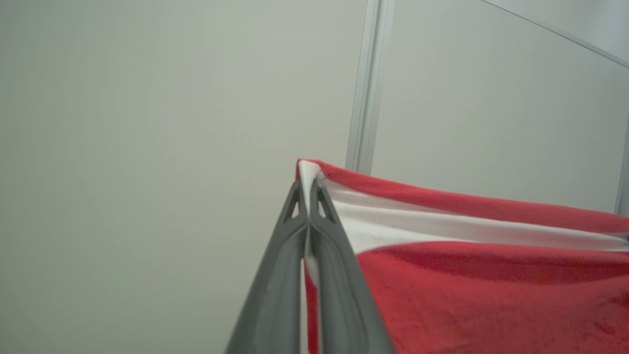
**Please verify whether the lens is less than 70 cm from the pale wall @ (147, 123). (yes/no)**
yes

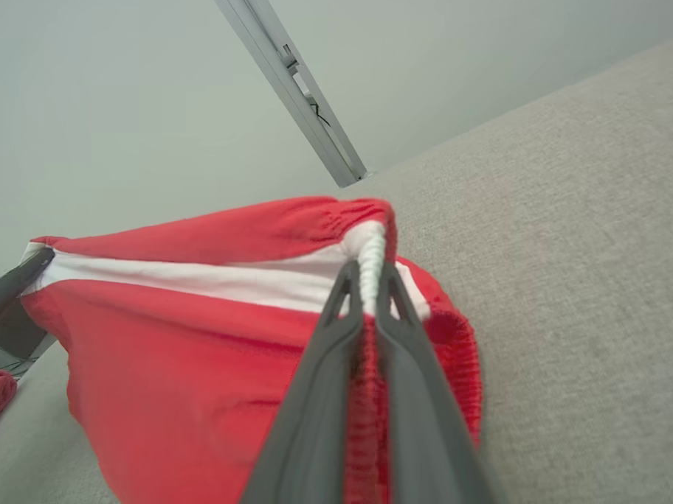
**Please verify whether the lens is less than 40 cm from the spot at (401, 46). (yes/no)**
no

